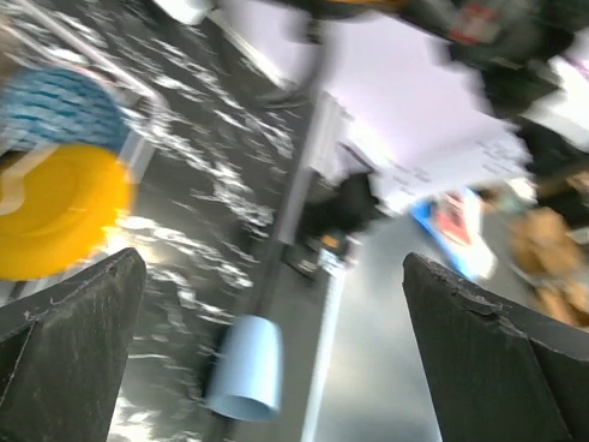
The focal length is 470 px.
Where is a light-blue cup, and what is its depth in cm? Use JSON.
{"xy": [247, 377], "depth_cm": 52.1}
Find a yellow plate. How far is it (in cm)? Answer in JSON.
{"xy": [77, 187], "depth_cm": 40.7}
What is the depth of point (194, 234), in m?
0.61
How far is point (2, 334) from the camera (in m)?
0.07
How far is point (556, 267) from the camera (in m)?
3.09
